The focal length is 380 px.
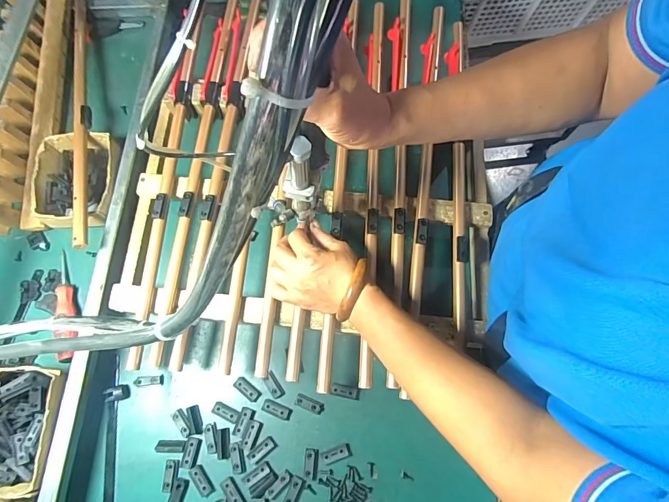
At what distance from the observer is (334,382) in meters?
0.513

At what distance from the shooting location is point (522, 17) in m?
0.992

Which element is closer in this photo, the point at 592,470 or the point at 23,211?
the point at 592,470

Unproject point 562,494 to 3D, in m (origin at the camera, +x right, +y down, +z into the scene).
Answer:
(0.140, 0.149, 0.235)

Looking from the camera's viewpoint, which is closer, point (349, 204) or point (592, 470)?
point (592, 470)

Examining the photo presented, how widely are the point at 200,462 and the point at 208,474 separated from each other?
18 millimetres

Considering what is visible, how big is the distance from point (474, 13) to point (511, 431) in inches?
39.70

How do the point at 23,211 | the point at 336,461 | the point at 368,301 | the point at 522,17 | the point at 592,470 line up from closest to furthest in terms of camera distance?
the point at 592,470, the point at 368,301, the point at 336,461, the point at 23,211, the point at 522,17

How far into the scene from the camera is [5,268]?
560 millimetres

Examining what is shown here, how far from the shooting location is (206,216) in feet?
1.664

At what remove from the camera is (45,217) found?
1.773ft

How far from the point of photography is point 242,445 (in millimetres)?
490

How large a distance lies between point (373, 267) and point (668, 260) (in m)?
0.323

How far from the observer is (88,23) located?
2.231 feet

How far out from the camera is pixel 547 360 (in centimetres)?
26.5

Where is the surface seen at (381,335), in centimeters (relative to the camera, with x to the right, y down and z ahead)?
(5.0, 8.9, 40.3)

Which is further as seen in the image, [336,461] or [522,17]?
[522,17]

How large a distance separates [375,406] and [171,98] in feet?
1.756

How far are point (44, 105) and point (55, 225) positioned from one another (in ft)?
0.686

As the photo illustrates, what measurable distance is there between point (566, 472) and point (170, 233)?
533mm

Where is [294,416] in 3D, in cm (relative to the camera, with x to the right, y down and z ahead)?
(-5.2, 21.7, 50.2)

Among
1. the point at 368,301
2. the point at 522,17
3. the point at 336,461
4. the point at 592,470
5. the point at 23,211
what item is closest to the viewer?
the point at 592,470

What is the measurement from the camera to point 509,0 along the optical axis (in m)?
0.931
